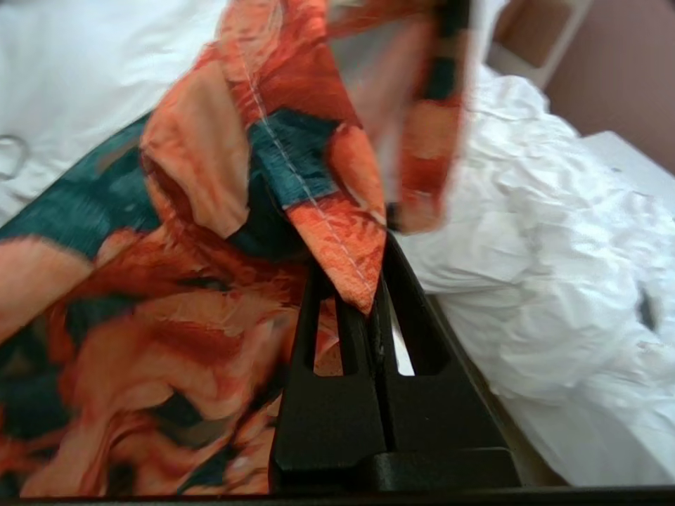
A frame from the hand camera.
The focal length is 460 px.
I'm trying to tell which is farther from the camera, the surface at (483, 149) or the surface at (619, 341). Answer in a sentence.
It's the surface at (483, 149).
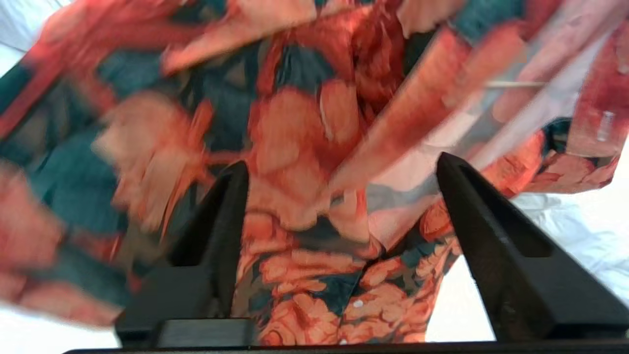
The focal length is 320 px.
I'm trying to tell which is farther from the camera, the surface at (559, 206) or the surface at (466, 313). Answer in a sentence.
It's the surface at (559, 206).
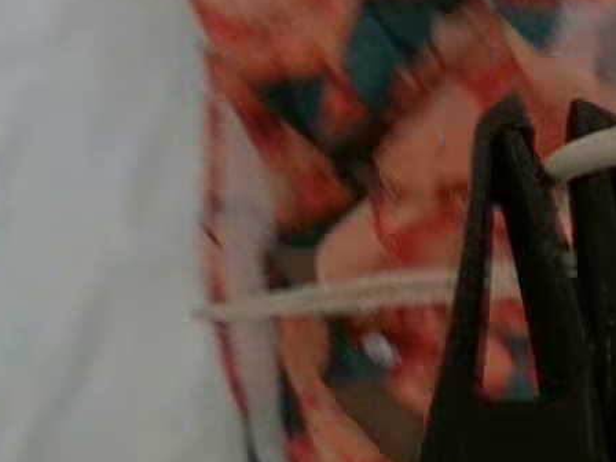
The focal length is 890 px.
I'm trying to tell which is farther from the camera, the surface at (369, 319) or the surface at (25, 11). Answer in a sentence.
It's the surface at (25, 11).
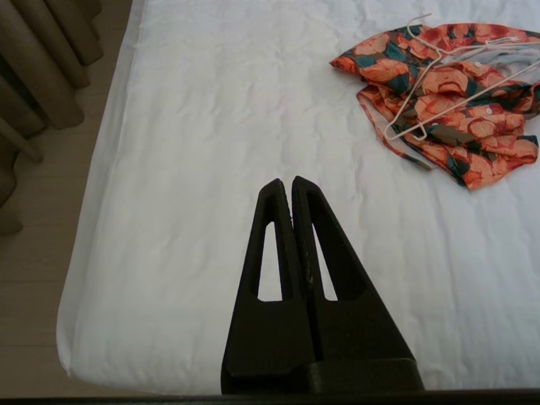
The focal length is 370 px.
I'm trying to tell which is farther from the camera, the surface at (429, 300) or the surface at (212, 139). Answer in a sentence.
It's the surface at (212, 139).
